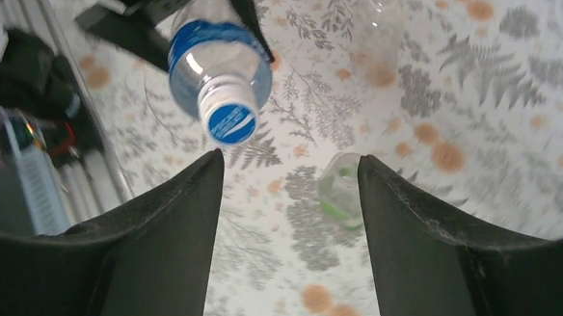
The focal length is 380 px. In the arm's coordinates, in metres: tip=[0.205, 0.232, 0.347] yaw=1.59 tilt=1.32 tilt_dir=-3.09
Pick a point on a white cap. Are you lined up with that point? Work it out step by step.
White cap: pixel (226, 100)
Spot straight below the gripper: (333, 252)
Error right in the image ≈ -0.035 m
Error up in the image ≈ 0.040 m
Image right, in the arm's axes = (cos(yaw), sin(yaw)) = (cos(1.59), sin(1.59)) = (-0.019, 1.000)
Image up, in the arm's axes = (-sin(yaw), cos(yaw)) = (-1.000, -0.019)
Move = error right × image right + error up × image up = -0.035 × (-0.019, 1.000) + 0.040 × (-1.000, -0.019) = (-0.039, -0.036) m
Goal = tip + move = (0.205, 0.232) + (-0.039, -0.036) = (0.166, 0.196) m
Distance to move = √((-0.039)² + (-0.036)²) = 0.053 m
Lined up (within 0.02 m)? 0.053 ≥ 0.02, so no
